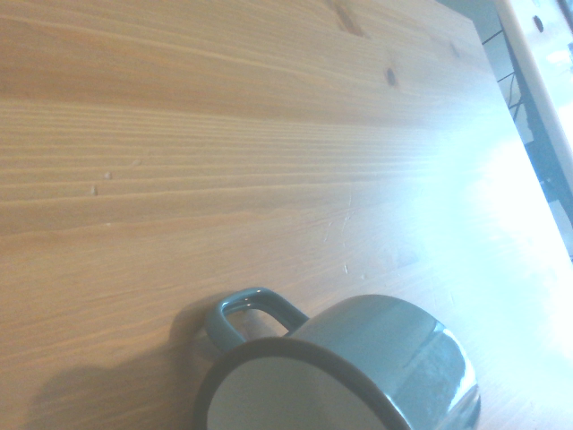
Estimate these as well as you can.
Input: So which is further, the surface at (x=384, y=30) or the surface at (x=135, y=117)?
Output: The surface at (x=384, y=30)
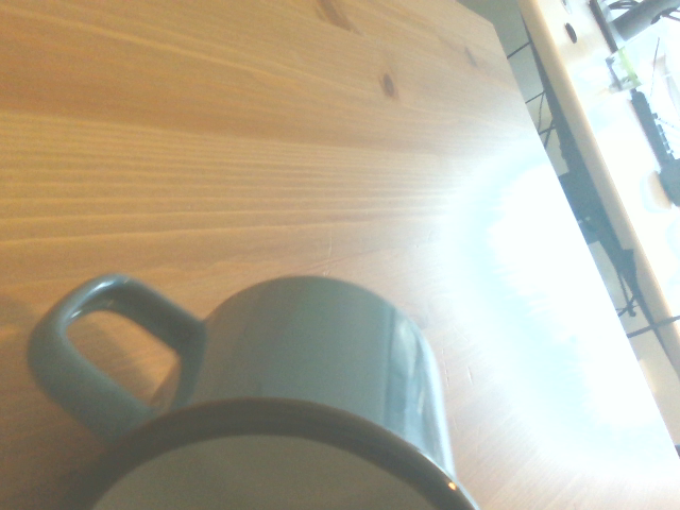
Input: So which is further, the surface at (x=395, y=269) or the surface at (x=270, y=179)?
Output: The surface at (x=395, y=269)
